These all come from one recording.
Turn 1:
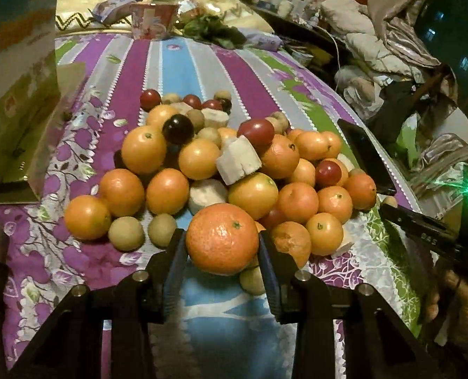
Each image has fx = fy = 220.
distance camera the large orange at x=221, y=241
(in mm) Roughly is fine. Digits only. 100
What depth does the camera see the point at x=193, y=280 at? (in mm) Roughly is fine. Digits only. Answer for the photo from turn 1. 145
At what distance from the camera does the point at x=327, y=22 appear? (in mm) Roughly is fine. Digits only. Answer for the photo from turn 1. 1077
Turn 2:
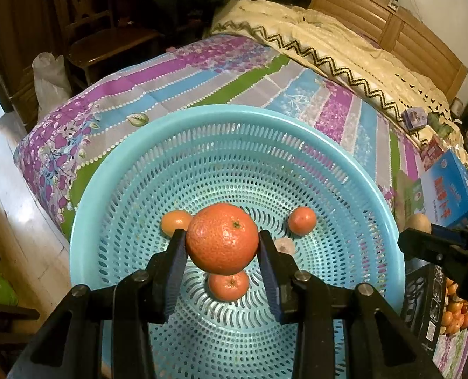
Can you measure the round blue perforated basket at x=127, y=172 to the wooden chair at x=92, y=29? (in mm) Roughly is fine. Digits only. 1170
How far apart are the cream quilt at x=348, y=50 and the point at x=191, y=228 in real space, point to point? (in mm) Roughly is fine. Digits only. 1069
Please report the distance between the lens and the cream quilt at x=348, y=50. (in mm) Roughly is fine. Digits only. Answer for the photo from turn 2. 739
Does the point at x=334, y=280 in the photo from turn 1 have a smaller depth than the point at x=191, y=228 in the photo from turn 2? nope
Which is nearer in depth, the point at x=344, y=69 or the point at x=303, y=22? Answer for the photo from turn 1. point at x=303, y=22
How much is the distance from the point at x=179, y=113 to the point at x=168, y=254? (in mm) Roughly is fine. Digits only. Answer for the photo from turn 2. 183
